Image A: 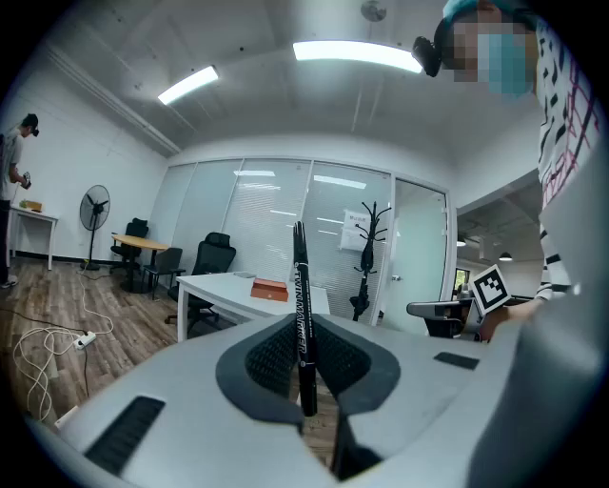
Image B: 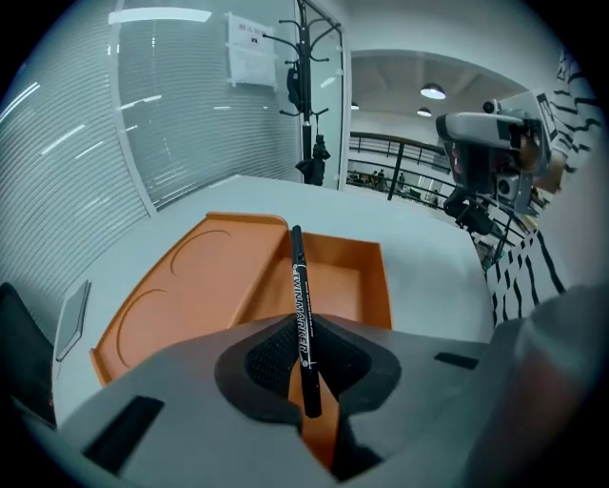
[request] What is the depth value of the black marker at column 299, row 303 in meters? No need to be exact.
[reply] 0.1m.
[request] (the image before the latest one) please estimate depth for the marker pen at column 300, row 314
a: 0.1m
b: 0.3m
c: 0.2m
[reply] a
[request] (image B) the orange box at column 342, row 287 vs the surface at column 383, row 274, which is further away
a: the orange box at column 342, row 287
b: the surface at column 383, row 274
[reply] a
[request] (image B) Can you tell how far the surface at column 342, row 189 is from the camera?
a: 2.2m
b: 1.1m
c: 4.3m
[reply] a
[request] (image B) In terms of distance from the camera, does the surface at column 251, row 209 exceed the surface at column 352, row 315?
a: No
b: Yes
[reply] b
